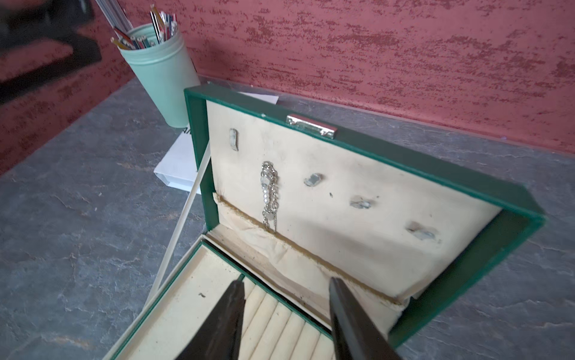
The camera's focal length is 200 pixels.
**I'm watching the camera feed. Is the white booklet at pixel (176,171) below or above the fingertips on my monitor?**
In the image, the white booklet at pixel (176,171) is above the fingertips.

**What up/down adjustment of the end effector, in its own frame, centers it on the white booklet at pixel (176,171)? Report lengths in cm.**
The up/down offset of the white booklet at pixel (176,171) from the tool axis, in the gripper's frame, is 5 cm down.

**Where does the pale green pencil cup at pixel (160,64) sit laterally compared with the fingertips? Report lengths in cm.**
Looks like 22 cm to the left.

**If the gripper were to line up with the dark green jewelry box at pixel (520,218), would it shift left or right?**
Easy: right.

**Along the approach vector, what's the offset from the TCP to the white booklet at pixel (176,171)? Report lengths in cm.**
Estimated 24 cm.

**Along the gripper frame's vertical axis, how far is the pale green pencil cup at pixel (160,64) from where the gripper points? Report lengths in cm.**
The TCP, moving up or down in the tool frame to center on the pale green pencil cup at pixel (160,64), needs to go 9 cm up.

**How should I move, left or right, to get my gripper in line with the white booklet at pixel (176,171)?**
It's left for the white booklet at pixel (176,171).

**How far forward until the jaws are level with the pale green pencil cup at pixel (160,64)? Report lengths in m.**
0.33 m forward.

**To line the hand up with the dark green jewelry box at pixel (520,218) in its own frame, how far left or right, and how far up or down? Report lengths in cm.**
Shift 11 cm to the right and 3 cm up.

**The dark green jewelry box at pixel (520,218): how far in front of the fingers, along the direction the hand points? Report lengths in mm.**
I'd say 16 mm.

